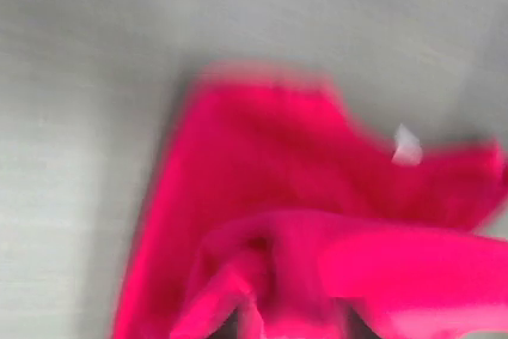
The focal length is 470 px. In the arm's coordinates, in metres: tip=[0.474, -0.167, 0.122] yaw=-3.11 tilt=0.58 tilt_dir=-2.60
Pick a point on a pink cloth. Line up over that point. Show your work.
Pink cloth: pixel (239, 207)
Spot straight below the gripper: (194, 177)
Offset right in the picture ≈ 0.018 m
Offset up in the picture ≈ -0.020 m
Picture right, in the arm's axes = (cos(yaw), sin(yaw)) = (cos(-3.11), sin(-3.11)) = (-1.000, -0.032)
Picture up, in the arm's axes = (-sin(yaw), cos(yaw)) = (0.032, -1.000)
Move = offset right * picture right + offset up * picture up = 0.018 * (-1.000, -0.032) + (-0.020) * (0.032, -1.000) = (-0.019, 0.019) m
Goal = tip + move = (0.474, -0.167) + (-0.019, 0.019) = (0.455, -0.148) m
Length of the move = sqrt((-0.019)^2 + 0.019^2) = 0.027 m
Lined up before the move (within 0.02 m)? 0.027 >= 0.02, so no
